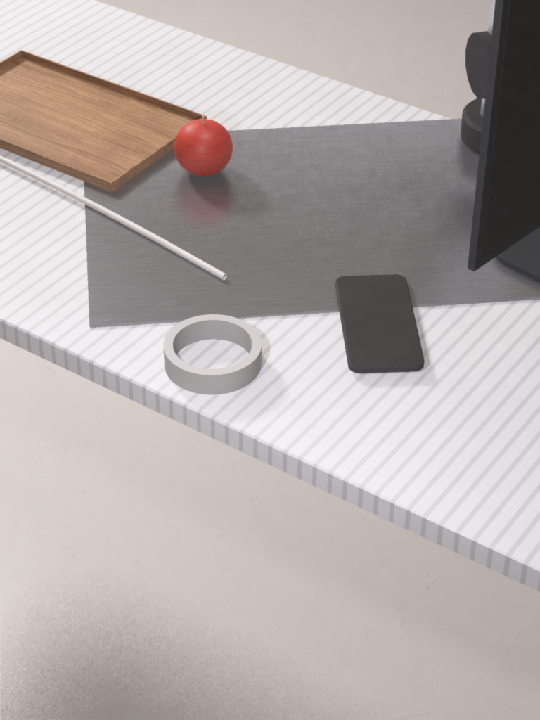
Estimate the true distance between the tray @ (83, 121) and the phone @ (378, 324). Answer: About 0.52 meters.
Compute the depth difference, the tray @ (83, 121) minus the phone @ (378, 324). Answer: About 0.31 meters.
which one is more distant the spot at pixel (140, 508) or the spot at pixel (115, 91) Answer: The spot at pixel (140, 508).
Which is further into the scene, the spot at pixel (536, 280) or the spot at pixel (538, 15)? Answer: The spot at pixel (536, 280).
